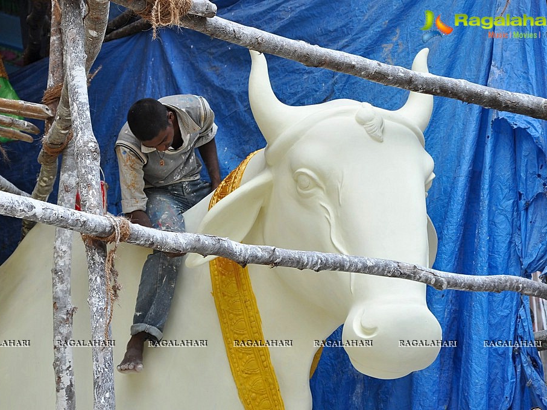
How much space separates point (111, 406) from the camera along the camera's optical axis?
343 cm

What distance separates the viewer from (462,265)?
5.77 m

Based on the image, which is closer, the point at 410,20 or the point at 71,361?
the point at 71,361

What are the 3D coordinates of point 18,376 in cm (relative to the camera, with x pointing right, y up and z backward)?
(-85, -57, -505)

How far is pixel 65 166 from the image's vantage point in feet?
16.5

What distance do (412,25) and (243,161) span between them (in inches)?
71.8

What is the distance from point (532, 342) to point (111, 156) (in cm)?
277

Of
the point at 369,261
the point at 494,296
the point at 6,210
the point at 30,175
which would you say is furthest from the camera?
the point at 30,175

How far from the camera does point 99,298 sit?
3.50m

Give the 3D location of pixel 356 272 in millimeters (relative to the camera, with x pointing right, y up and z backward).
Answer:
(201, -164, -3666)

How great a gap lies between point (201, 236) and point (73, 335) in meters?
1.57

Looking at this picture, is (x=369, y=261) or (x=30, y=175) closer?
(x=369, y=261)

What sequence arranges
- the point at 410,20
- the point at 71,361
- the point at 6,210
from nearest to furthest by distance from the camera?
1. the point at 6,210
2. the point at 71,361
3. the point at 410,20

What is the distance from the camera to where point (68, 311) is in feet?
14.5

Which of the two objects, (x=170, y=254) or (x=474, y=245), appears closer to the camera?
(x=170, y=254)

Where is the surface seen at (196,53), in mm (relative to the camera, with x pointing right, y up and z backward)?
(-378, 744, -7419)

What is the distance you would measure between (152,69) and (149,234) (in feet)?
14.1

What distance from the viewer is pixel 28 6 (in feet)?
34.1

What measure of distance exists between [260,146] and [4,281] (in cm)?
152

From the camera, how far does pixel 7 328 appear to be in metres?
5.34

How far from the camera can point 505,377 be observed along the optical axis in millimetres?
5366

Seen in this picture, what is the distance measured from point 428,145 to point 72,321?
6.91 feet

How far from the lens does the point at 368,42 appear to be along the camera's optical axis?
21.7 ft
